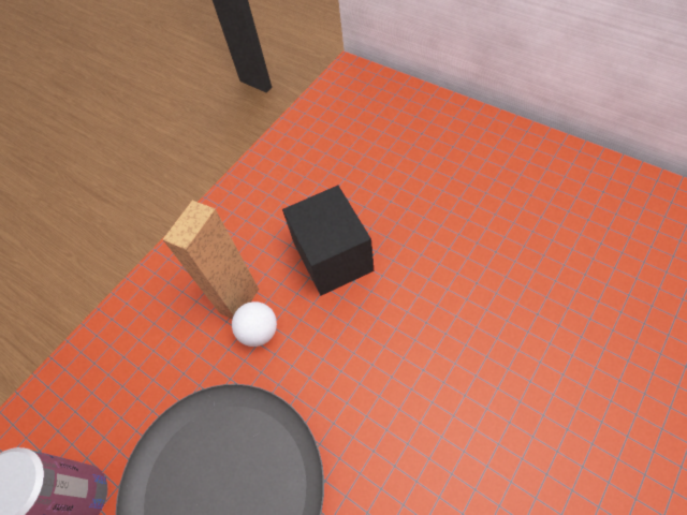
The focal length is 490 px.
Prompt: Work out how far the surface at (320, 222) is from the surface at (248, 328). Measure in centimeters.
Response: 15.1 centimetres.

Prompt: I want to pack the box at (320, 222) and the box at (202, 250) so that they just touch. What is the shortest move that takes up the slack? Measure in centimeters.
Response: 6.8 centimetres.

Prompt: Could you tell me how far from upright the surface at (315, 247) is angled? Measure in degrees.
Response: 90 degrees.

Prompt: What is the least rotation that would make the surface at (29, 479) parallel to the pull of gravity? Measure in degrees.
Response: 90 degrees.

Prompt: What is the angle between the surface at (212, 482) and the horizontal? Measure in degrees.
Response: 0 degrees.

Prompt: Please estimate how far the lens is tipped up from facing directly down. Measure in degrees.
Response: 31 degrees.

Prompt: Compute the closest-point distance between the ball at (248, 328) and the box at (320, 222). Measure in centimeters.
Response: 6.2 centimetres.

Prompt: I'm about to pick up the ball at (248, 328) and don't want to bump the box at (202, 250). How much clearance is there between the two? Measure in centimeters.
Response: 0.5 centimetres.

